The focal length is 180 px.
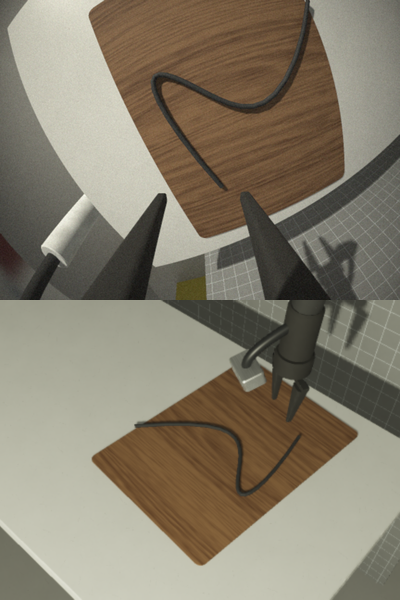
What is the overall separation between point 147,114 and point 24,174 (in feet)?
6.682

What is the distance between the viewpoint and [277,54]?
0.612 ft

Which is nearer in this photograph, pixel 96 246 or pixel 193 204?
pixel 193 204

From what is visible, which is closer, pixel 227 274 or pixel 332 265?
pixel 332 265

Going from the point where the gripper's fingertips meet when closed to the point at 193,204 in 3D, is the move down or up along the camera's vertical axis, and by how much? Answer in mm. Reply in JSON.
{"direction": "down", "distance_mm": 50}

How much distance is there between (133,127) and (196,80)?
9.8 cm

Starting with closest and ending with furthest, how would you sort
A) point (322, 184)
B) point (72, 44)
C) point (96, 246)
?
point (72, 44) < point (322, 184) < point (96, 246)

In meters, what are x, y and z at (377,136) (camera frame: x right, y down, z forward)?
(0.339, -0.026, 0.227)

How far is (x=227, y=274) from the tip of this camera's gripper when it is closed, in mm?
532

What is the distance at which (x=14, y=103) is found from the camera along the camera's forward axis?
983 mm

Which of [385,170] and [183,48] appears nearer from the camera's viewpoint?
[183,48]

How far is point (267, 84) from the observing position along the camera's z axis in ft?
0.656

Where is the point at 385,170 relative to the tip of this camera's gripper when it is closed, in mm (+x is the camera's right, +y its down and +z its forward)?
(689, 45, 311)

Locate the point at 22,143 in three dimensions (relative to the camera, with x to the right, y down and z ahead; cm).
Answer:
(-166.8, -6.7, 110.9)

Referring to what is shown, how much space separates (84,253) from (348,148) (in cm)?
242.6

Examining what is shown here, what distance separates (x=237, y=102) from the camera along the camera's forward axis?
0.207m

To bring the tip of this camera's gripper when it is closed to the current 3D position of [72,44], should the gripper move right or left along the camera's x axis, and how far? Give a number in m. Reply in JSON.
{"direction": "left", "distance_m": 0.177}

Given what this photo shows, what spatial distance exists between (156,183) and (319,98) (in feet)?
0.847

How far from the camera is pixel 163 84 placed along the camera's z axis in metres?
0.199

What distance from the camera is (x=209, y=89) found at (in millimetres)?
202

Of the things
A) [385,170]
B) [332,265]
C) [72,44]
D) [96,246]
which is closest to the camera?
[72,44]

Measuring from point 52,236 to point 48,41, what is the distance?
445mm

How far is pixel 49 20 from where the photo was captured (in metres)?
0.155

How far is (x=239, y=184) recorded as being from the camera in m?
0.245

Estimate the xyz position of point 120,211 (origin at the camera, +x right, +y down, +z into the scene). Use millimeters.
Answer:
(-130, 100, 263)

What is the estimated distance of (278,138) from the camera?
223 mm

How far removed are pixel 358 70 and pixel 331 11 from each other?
10.3 cm
